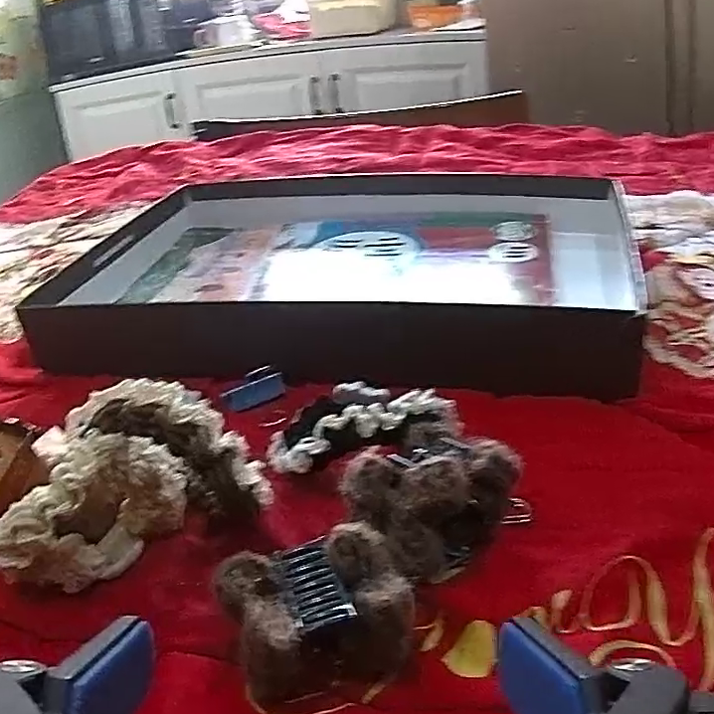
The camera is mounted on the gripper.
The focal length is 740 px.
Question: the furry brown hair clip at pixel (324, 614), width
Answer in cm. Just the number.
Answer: 4.8

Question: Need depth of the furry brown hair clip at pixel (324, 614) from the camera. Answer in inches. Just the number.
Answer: 7.8

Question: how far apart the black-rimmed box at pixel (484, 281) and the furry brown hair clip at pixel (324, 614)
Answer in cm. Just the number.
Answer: 26.5

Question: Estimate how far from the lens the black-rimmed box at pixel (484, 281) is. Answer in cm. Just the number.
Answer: 40.6

